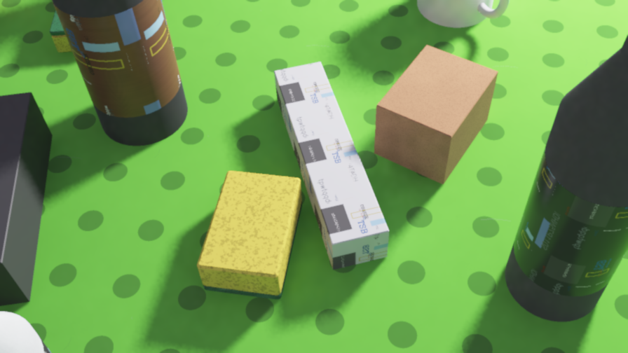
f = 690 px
1. Which is nearer to us in this shot, the point at 128,168 or the sponge @ 251,235?
sponge @ 251,235
2. Does the box @ 434,113 sit beyond the 100 cm mark from the camera? Write 1 for yes and 0 for no.
0
3. What's farther from the viewpoint: the point at 458,113 or the point at 596,169?
point at 458,113
4. The point at 352,61 is how far from the camera (centimeters)? Roughly is fine.
75
5. How far into the scene is the point at 614,156, counting from the camera (centimeters)? Roughly is fine.
40
6. I want to know how far the point at 320,287 is from the camera. (Unit: centimeters) Roughly is fine.
57
7. Camera-to-point at 235,180 range (centimeters)? Roughly is fine.
60
8. Not the pixel distance, the real one: how far is the box @ 434,113 from the sponge @ 251,235 (centimeters)? Roughly is fine.
19
